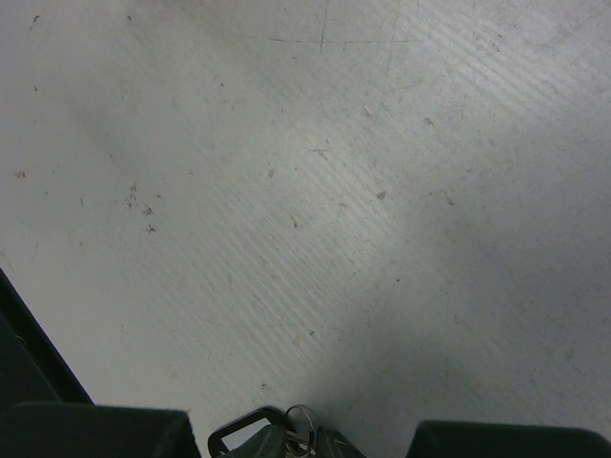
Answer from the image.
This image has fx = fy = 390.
Input: The point at (318, 246) and the point at (65, 372): which one is nearer to the camera?
Output: The point at (318, 246)
Input: The point at (476, 181) and the point at (220, 446): which one is nearer to the camera?
Output: The point at (476, 181)
Input: The point at (297, 383) and the point at (499, 211): which one is nearer to the camera?
Output: The point at (499, 211)
Input: distance from camera to the point at (577, 13) in cm?
Output: About 8.8 centimetres
Input: Please give distance of the point at (476, 181) from the point at (297, 383). In cm, please.
Output: About 9.5 centimetres
